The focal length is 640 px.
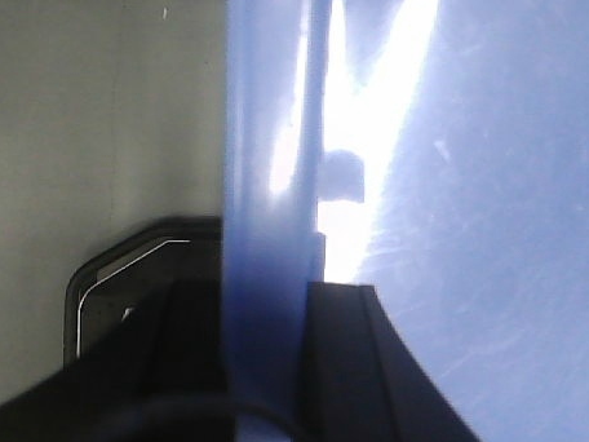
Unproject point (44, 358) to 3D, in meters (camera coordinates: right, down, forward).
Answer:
(-0.409, 0.225, 1.045)

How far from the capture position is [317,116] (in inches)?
4.22

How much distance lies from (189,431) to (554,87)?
123 mm

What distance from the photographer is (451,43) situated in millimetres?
148

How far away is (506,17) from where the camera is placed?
0.503 ft

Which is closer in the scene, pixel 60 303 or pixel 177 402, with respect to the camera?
pixel 177 402

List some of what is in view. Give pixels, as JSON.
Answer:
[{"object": "thin black cable", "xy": [264, 412]}]

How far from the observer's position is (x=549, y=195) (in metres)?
0.17

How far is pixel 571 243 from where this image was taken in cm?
17.3

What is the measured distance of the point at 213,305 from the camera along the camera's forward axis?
10.4 centimetres

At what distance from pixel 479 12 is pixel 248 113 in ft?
0.25

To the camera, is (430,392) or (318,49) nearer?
(430,392)

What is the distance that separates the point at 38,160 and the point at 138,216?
177 millimetres

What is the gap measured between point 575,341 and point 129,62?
0.95m

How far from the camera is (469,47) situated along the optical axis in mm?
149

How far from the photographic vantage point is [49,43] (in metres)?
0.98

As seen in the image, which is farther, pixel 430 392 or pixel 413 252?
pixel 413 252

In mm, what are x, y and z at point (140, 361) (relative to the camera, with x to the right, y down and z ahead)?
(-21, 19, 86)
